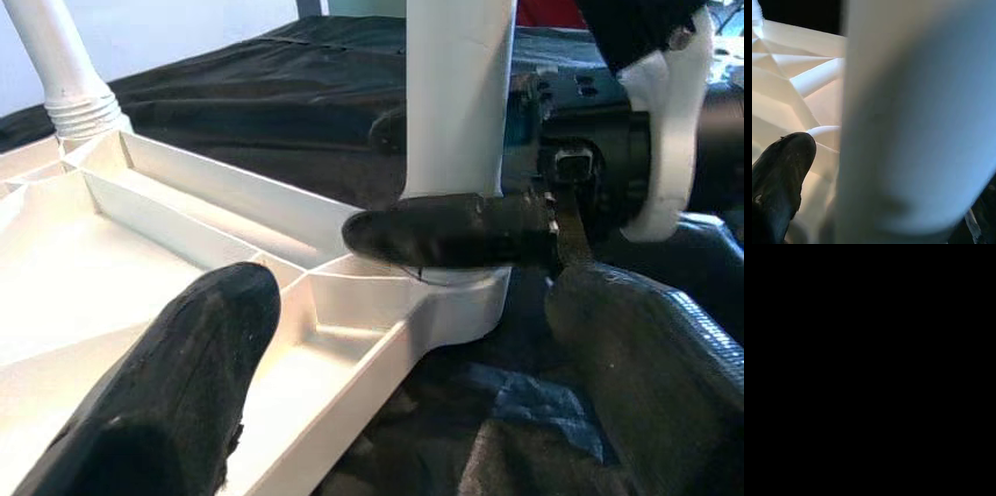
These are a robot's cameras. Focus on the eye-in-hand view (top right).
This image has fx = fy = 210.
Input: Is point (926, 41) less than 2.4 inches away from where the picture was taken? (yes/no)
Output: Yes
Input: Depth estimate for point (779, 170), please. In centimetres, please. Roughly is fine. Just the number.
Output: 6
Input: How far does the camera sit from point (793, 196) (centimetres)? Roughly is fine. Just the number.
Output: 7
